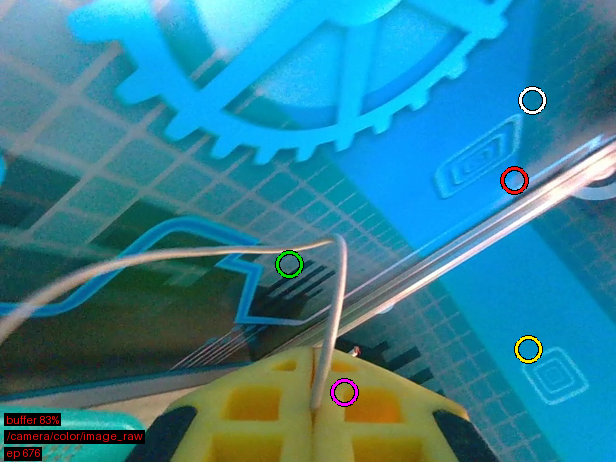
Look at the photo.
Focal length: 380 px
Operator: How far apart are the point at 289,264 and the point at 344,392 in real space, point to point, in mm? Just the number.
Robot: 396
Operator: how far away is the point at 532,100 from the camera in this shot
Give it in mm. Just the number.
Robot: 392
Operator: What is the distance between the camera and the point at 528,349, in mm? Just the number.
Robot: 637
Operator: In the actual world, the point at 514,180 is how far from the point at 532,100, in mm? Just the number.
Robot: 215
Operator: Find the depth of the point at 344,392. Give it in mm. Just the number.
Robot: 71
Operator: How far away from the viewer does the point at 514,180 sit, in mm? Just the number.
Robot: 580
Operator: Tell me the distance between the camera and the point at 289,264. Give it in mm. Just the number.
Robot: 465
